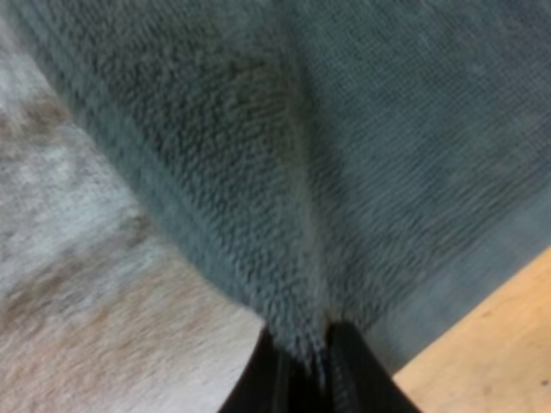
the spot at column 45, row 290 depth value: 185 millimetres
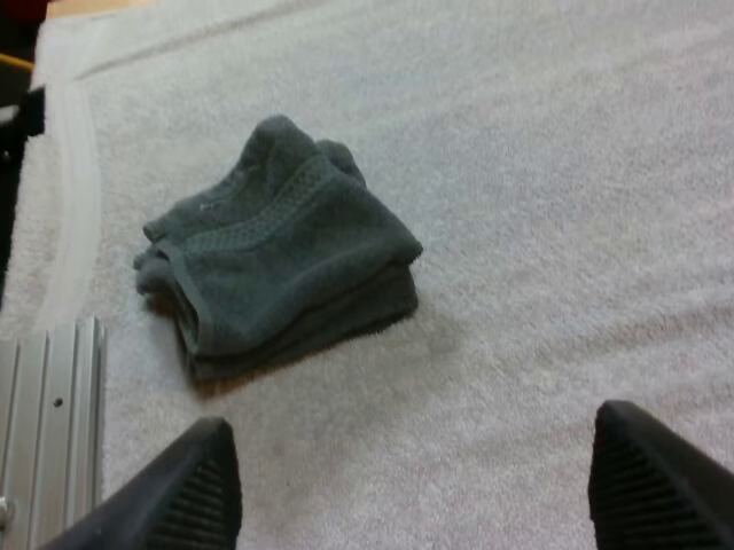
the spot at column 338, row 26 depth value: 617 millimetres
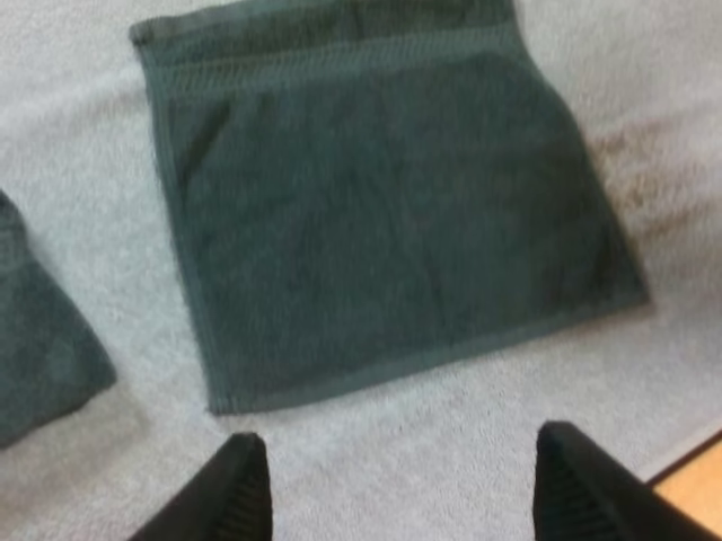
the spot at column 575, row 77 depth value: 515 millimetres
